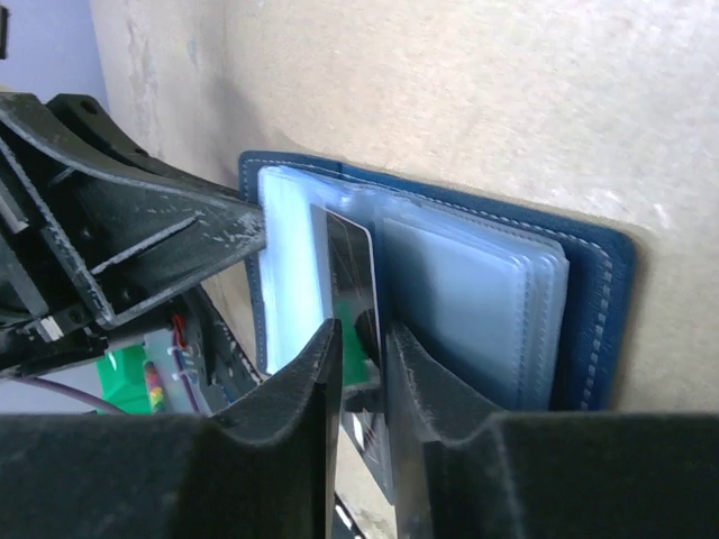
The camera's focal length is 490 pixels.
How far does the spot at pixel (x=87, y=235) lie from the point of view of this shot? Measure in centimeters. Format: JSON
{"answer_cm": 20.2}
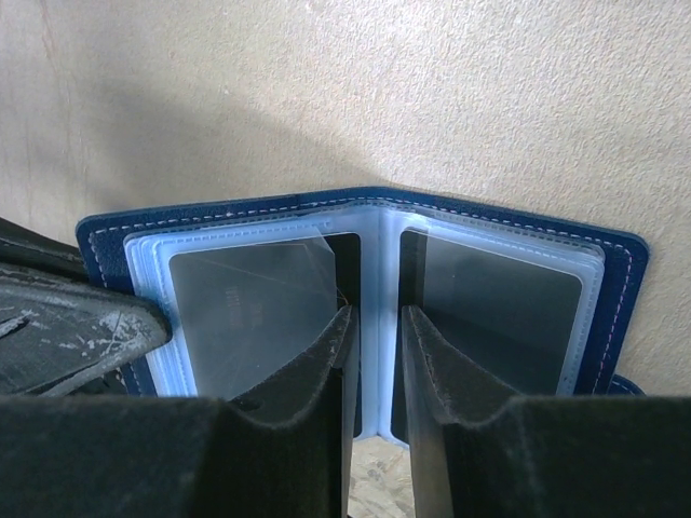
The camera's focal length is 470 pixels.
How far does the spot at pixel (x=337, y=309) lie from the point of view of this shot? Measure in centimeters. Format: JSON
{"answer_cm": 15.3}
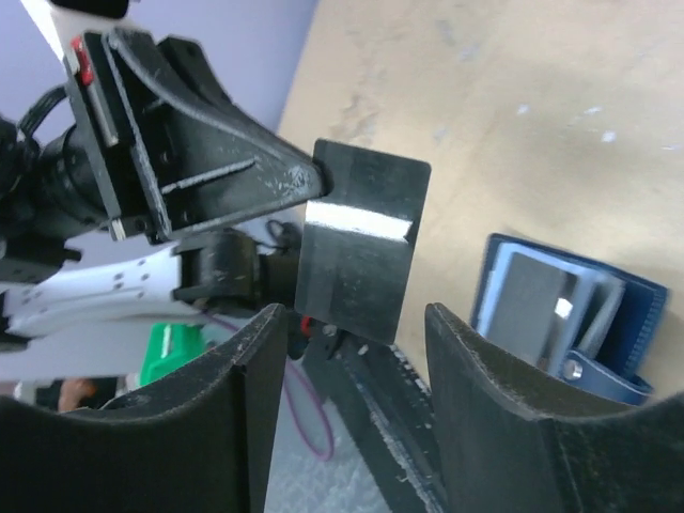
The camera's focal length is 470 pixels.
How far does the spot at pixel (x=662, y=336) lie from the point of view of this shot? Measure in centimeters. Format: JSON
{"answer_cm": 23.9}
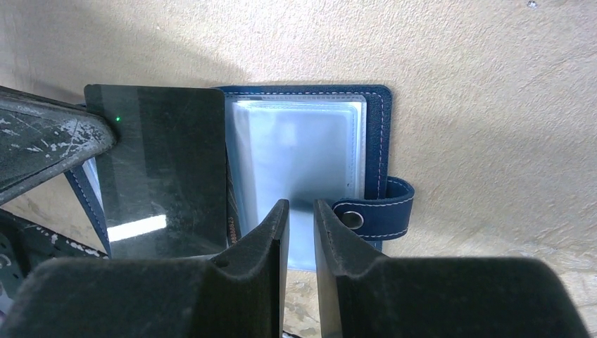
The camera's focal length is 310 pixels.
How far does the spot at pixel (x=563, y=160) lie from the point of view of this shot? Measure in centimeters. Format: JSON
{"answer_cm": 11.9}
